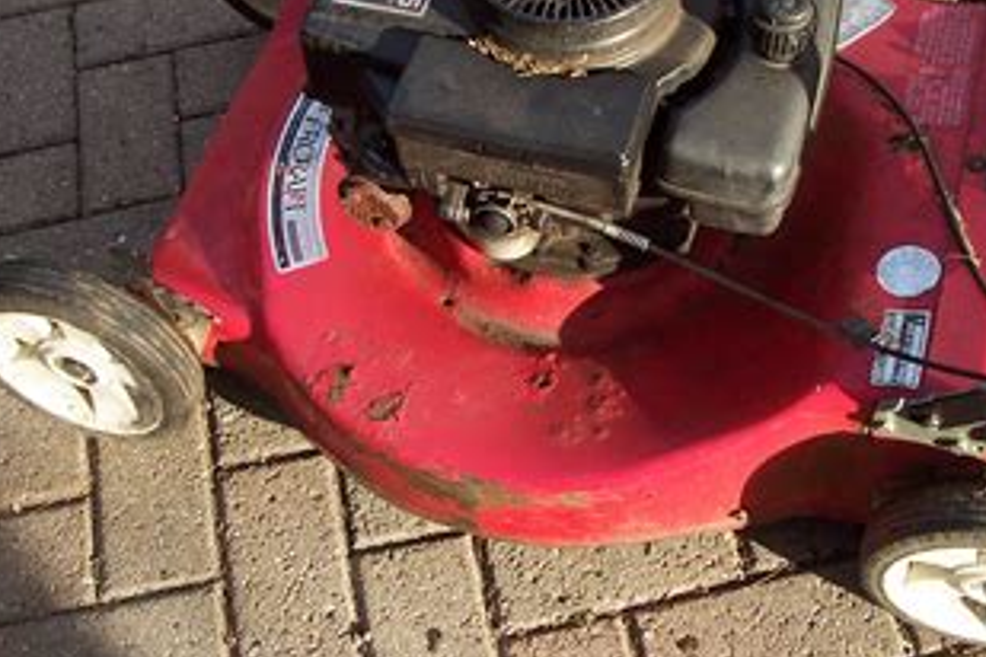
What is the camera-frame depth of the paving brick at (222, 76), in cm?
281.4
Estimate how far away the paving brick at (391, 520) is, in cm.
227.0
